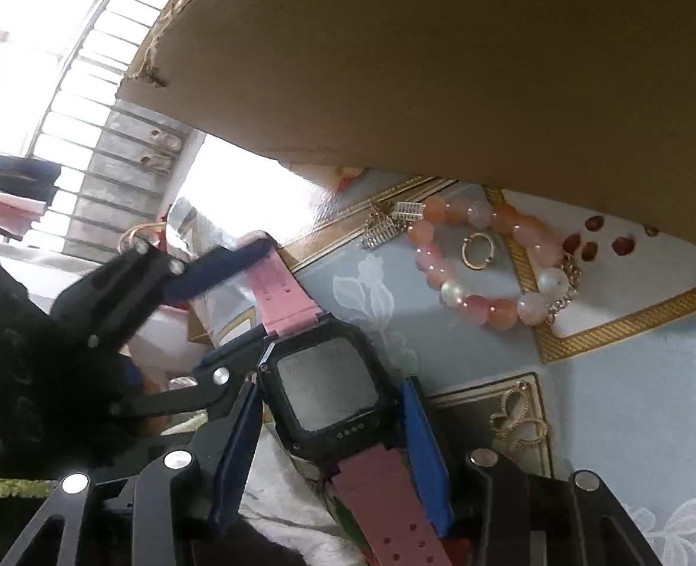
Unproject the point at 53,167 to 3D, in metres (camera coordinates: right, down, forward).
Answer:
(-1.695, -0.707, 1.516)

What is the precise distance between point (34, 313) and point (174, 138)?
242.1 cm

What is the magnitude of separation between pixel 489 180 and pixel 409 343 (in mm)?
64

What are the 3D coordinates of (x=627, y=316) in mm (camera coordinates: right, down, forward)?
(77, 8, 77)

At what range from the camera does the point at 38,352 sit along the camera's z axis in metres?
0.107

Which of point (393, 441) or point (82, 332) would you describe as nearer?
point (393, 441)

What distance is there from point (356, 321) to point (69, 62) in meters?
2.515

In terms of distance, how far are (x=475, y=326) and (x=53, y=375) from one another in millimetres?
166

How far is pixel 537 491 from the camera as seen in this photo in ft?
0.226

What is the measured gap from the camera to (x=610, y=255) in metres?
0.084

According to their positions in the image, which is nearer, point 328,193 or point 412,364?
point 412,364

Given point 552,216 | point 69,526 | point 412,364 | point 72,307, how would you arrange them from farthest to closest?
point 72,307, point 412,364, point 552,216, point 69,526

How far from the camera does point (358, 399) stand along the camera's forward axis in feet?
0.374

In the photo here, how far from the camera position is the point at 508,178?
0.106m

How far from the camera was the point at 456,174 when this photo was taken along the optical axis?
12.4 centimetres

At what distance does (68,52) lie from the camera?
1369 mm

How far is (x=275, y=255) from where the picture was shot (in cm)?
18.8

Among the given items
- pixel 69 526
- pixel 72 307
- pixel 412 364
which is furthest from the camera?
pixel 72 307

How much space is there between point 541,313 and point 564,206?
34 mm

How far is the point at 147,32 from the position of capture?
5.472 feet

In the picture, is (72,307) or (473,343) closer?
(473,343)

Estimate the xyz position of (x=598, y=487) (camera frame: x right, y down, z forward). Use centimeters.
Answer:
(6.2, 4.8, 6.2)
